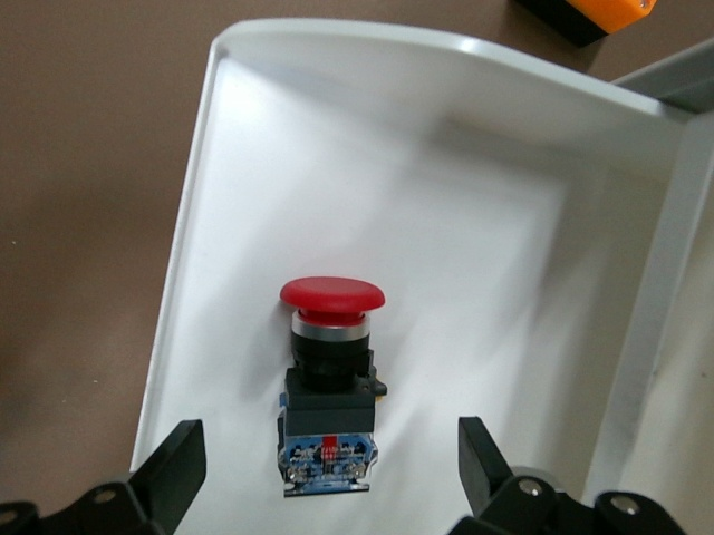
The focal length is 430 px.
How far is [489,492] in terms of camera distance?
113 millimetres

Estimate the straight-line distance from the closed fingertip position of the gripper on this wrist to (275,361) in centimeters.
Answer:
3.4

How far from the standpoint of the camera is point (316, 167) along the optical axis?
0.550 ft

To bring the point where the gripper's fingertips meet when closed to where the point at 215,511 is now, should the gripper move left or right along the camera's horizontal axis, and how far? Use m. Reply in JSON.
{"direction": "left", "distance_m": 0.051}

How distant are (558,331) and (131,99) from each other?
297mm

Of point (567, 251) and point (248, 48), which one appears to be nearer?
point (248, 48)

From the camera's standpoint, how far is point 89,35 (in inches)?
10.94

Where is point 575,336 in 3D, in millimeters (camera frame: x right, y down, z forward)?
(96, 30, 190)

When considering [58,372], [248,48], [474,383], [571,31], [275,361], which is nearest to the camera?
[248,48]

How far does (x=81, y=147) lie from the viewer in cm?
28.6

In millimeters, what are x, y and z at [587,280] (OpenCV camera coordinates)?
(100, 5, 187)

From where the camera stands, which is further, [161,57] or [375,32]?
[161,57]

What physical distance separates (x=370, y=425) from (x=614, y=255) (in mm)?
125

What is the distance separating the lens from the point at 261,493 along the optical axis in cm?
18.5

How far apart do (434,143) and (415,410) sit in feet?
0.377

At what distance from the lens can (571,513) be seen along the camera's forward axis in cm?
10.0

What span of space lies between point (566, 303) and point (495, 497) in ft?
0.371

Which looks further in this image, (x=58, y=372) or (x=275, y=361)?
(x=58, y=372)

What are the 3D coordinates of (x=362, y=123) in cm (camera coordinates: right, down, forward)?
(0.1, -5.7, 16.9)

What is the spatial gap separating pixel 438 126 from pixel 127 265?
240mm

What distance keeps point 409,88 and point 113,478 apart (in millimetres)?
341

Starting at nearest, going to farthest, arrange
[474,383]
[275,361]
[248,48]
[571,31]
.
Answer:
[248,48]
[275,361]
[474,383]
[571,31]

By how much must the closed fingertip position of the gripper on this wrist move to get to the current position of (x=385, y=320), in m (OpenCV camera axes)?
(0.022, -0.038, 0.017)

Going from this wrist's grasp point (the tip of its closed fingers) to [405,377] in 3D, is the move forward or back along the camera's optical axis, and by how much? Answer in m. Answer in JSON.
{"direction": "forward", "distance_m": 0.023}

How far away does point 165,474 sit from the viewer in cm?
11.9

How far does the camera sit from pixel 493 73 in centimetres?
13.2

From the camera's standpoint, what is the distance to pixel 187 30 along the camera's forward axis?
0.288m
